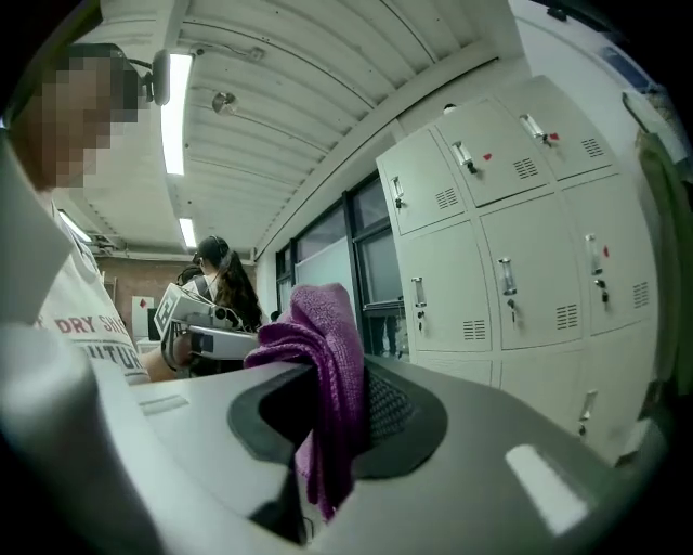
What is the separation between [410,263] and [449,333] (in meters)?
0.290

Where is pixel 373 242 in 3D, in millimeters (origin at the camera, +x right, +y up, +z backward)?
(329, 381, -1796)

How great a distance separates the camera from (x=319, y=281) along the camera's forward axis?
2583 mm

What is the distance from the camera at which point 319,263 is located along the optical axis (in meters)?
2.598

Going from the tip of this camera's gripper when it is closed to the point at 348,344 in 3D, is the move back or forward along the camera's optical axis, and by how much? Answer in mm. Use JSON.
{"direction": "back", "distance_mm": 20}

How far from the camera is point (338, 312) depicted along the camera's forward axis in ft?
0.312

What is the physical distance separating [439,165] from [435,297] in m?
0.505

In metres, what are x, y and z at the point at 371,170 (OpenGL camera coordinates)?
(0.333, 1.239, -1.718)

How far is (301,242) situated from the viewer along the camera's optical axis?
314.4 cm

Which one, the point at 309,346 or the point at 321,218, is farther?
the point at 321,218

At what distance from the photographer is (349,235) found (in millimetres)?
1931

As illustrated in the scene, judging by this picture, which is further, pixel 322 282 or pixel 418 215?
pixel 322 282

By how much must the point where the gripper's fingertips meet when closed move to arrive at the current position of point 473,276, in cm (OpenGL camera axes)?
(42.0, 5.1, -33.5)

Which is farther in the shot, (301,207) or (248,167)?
(301,207)

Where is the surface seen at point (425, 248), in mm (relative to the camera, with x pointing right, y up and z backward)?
(301, 102, -566)

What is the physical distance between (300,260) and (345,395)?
10.587 feet

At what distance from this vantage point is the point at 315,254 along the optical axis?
2.704 metres

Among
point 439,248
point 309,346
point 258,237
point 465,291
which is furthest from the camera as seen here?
point 258,237

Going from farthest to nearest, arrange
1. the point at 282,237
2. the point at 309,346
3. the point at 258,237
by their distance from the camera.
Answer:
the point at 258,237, the point at 282,237, the point at 309,346

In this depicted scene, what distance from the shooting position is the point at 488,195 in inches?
15.44

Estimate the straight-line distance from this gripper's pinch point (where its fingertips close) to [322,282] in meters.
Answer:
2.454

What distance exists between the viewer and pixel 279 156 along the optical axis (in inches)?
64.92

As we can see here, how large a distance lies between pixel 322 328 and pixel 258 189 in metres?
2.718

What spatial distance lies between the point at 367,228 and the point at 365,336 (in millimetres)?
1208

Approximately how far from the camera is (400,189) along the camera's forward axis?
0.640 metres

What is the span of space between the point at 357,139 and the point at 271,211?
199.7 centimetres

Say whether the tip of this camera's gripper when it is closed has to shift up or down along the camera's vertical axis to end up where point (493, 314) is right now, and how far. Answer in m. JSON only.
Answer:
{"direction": "down", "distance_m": 0.065}
